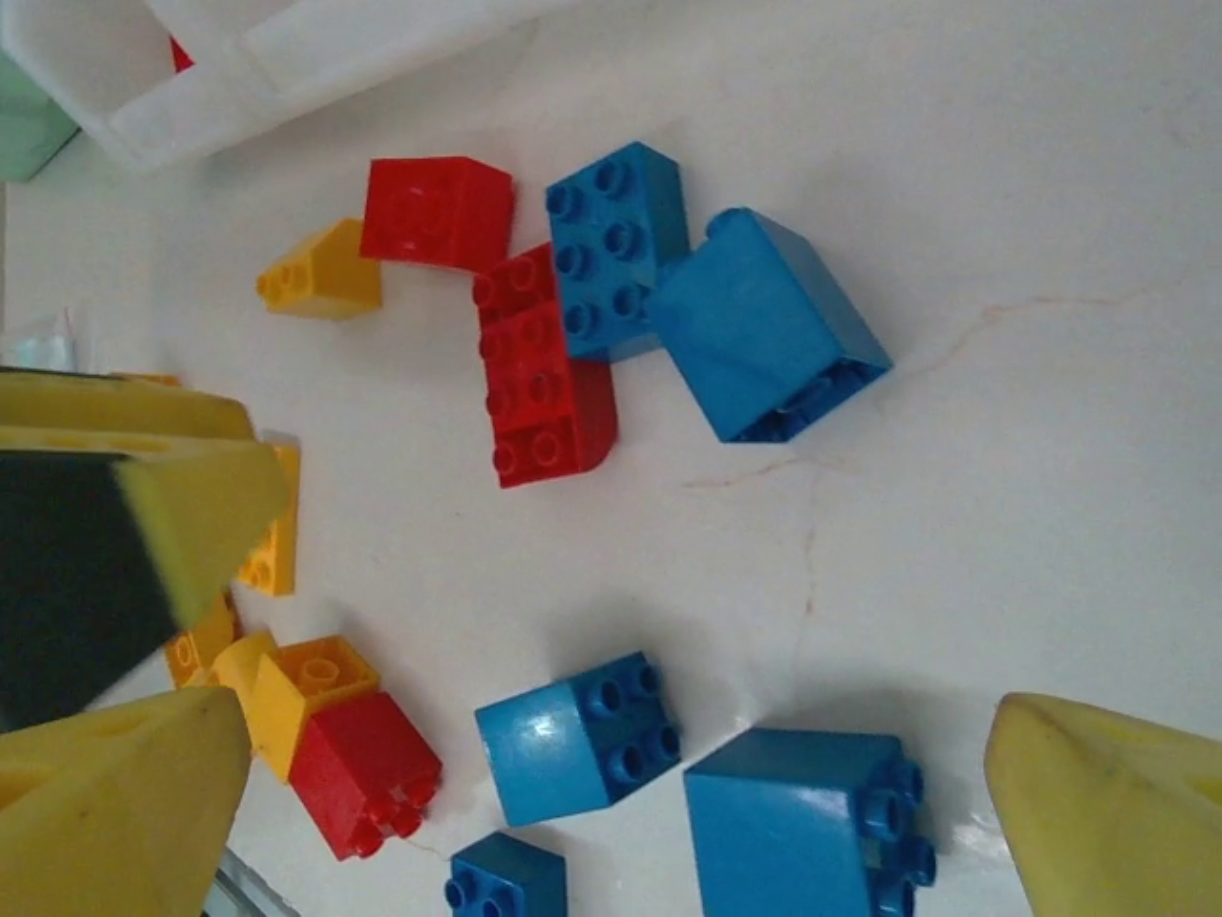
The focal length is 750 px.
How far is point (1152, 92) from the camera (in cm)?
13.6
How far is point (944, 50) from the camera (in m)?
0.157
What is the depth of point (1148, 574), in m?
0.137
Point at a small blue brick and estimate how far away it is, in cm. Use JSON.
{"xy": [573, 736], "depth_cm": 18.3}
